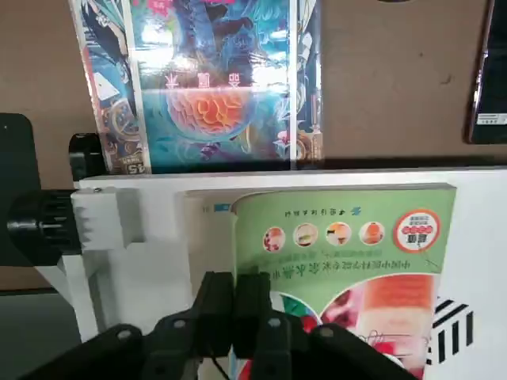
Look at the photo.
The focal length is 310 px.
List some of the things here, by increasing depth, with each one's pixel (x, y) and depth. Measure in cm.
- black plastic knob: [41, 226], 17.8 cm
- colorful comic magazine: [215, 81], 26.4 cm
- colorful comic magazine: [100, 25], 26.5 cm
- black smartphone: [19, 175], 30.5 cm

